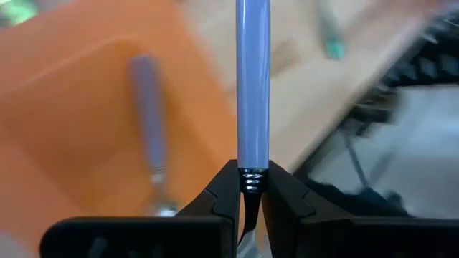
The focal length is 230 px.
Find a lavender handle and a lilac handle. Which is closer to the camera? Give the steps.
Lavender handle: at (148, 95), depth ≈ 18.7 cm
Lilac handle: at (252, 142), depth ≈ 8.7 cm
Compare the depths: 8.7 < 18.7
Closer: lilac handle
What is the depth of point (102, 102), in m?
0.170
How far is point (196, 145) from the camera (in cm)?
21.4
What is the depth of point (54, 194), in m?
0.160
